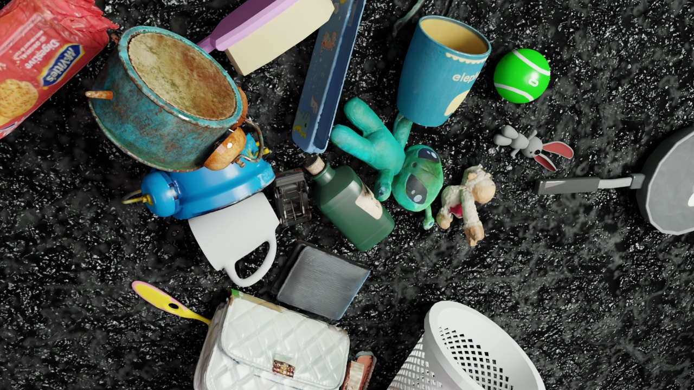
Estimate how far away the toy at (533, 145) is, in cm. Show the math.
Endpoints: (500, 131), (572, 157)
Actual size: about 10.4 cm
Size in pixels = sqrt((572 - 500)^2 + (157 - 131)^2) = 77 px
Focal length: about 500 px
Depth = focal length * actual size / size in pixels = 500 * 10.4 / 77 = 67.5 cm
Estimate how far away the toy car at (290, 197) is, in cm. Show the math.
Endpoints: (285, 171), (297, 224)
Actual size: about 6.7 cm
Size in pixels = sqrt((297 - 285)^2 + (224 - 171)^2) = 54 px
Depth = focal length * actual size / size in pixels = 500 * 6.7 / 54 = 62.0 cm
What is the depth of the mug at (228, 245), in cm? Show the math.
Endpoints: (202, 251), (279, 222)
Actual size: about 9.7 cm
Size in pixels = sqrt((279 - 202)^2 + (251 - 222)^2) = 82 px
Depth = focal length * actual size / size in pixels = 500 * 9.7 / 82 = 59.1 cm
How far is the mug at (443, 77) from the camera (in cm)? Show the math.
Endpoints: (460, 22), (420, 125)
Actual size: about 12.8 cm
Size in pixels = sqrt((460 - 420)^2 + (125 - 22)^2) = 110 px
Depth = focal length * actual size / size in pixels = 500 * 12.8 / 110 = 58.2 cm
